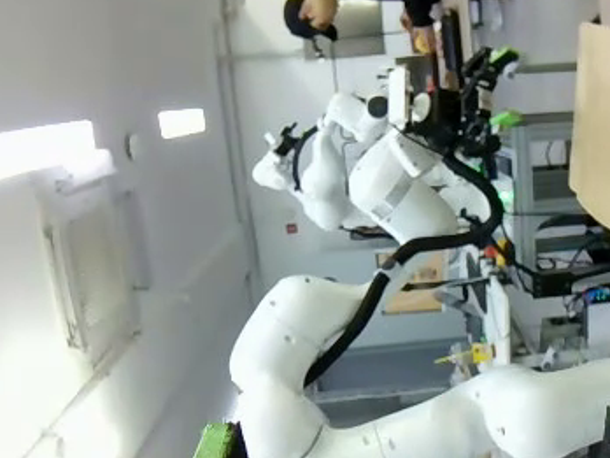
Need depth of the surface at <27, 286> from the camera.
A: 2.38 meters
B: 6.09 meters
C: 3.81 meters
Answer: A
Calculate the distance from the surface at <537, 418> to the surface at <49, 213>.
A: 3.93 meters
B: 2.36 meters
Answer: B
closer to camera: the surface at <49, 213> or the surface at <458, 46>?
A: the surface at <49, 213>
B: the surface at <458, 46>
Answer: B
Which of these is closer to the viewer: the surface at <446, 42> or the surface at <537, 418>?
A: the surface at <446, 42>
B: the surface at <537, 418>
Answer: B
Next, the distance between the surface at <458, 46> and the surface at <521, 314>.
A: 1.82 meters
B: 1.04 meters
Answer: B
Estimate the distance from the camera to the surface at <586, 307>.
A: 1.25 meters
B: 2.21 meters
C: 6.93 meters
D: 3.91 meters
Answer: B
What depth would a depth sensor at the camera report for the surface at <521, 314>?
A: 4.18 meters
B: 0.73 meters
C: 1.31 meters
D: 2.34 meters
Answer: D
